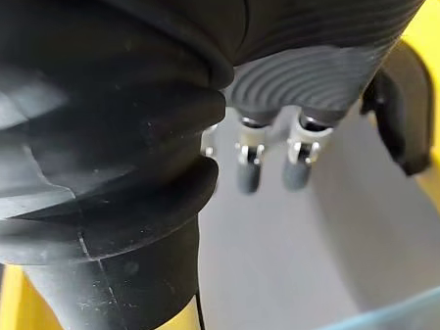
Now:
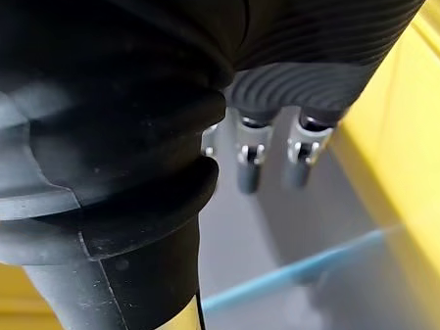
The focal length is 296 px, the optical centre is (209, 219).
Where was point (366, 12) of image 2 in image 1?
on the gripper
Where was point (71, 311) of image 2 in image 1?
on the gripper
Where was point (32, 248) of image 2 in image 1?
on the gripper
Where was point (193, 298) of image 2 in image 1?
on the gripper
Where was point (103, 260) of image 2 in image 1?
on the gripper
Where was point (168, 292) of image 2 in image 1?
on the gripper
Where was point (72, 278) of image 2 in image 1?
on the gripper
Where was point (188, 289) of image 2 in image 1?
on the gripper
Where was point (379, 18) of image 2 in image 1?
on the gripper
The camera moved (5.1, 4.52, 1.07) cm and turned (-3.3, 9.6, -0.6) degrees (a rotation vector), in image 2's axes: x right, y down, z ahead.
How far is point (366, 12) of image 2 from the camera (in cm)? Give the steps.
In image 1: it moves with the camera, so can't triangulate
Depth ≈ 6.8 cm
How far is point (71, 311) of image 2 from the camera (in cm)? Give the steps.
In image 1: it moves with the camera, so can't triangulate
Depth ≈ 7.7 cm
